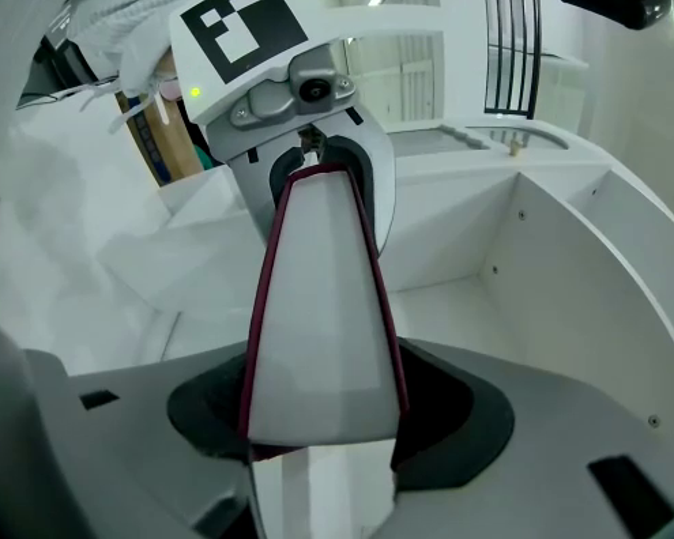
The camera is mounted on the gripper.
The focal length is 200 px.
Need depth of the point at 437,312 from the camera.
Depth: 368 mm.

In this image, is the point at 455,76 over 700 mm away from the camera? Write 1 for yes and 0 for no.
1

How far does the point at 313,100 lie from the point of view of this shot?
92 mm or so.

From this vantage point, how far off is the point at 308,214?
It's roughly 121 mm from the lens.

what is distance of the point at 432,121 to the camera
Maybe 389 mm.

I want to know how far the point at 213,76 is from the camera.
About 66 mm from the camera.

